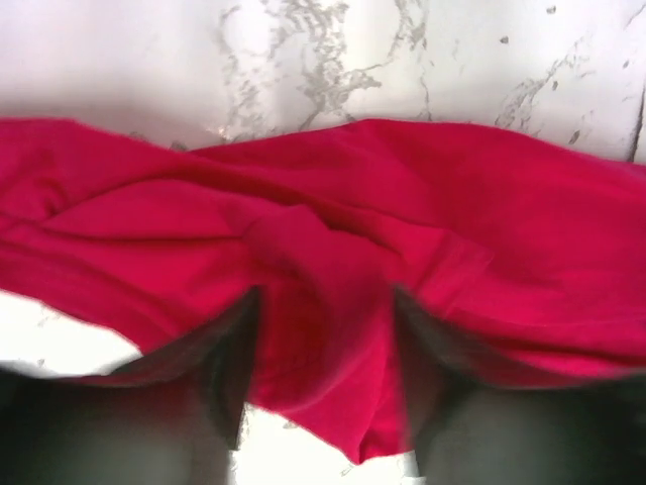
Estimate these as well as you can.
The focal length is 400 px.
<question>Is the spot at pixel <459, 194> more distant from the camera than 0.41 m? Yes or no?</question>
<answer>no</answer>
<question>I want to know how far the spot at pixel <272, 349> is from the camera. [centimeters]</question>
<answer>approximately 16.5 cm</answer>
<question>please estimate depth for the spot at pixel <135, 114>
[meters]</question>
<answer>approximately 0.178 m</answer>
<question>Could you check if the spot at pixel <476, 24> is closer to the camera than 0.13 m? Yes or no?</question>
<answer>no</answer>
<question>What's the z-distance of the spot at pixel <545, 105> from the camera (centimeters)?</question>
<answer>approximately 18.6 cm</answer>
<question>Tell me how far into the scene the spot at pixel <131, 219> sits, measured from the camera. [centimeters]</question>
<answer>approximately 16.1 cm</answer>
